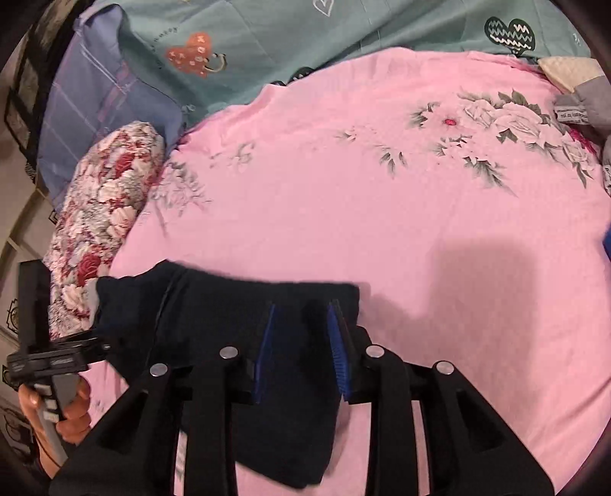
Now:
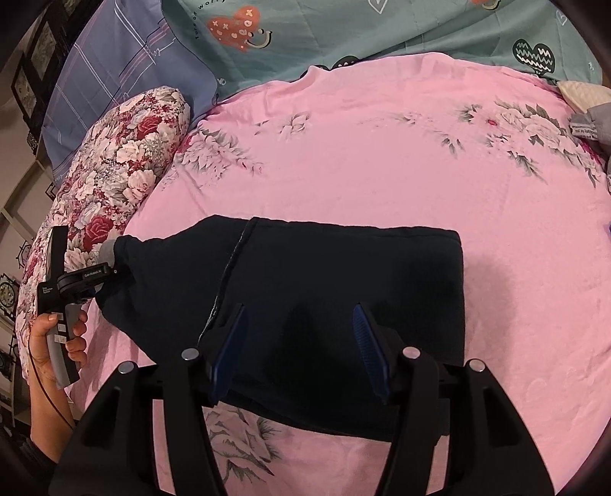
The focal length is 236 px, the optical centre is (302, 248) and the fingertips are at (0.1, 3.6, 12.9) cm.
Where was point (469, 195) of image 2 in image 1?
[400, 225]
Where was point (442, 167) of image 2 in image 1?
[376, 190]
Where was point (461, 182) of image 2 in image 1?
[393, 210]
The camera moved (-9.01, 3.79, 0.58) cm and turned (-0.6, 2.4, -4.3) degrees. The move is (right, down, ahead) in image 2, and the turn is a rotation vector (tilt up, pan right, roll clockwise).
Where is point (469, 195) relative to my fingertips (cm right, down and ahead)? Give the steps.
Match in image 1: (400, 225)
Lens distortion: too large to triangulate
Estimated depth ~ 18.9 cm
Right of the camera ~ 16.9 cm
Down from the camera ~ -5.4 cm
From the fingertips = (right, down, depth) - fingertips = (16.9, -5.4, 18.9) - (0.1, 3.6, 12.9) = (16.8, -9.0, 6.0) cm
Would the fingertips close on that exact spot? no
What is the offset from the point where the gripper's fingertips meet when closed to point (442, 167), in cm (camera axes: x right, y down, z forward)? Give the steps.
Match in image 1: (376, 190)
Lens distortion: too large to triangulate
Estimated depth ~ 21.8 cm
Right of the camera ~ 15.6 cm
Down from the camera ~ -9.1 cm
From the fingertips = (right, down, depth) - fingertips = (15.6, -9.1, 21.8) - (0.1, 3.6, 12.9) = (15.5, -12.7, 8.9) cm
Would the fingertips close on that exact spot? no
